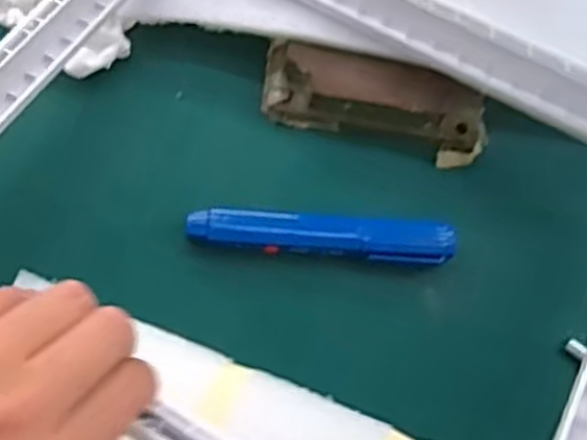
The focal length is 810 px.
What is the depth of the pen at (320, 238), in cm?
45.1
